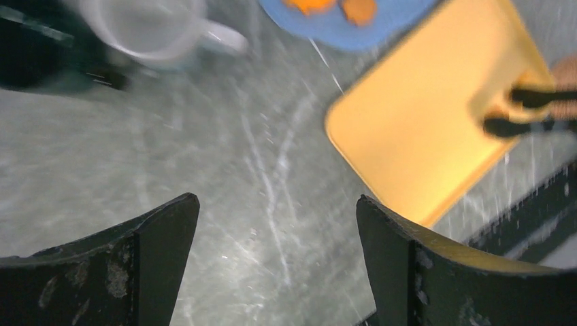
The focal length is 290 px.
With x increasing rightward, is the step dx from the white mug near <155, 30> to the image centre positive?
Answer: Yes
Which vertical rule-of-thirds line is the yellow tray near <407, 136> nearer to: right or left?
Answer: Right
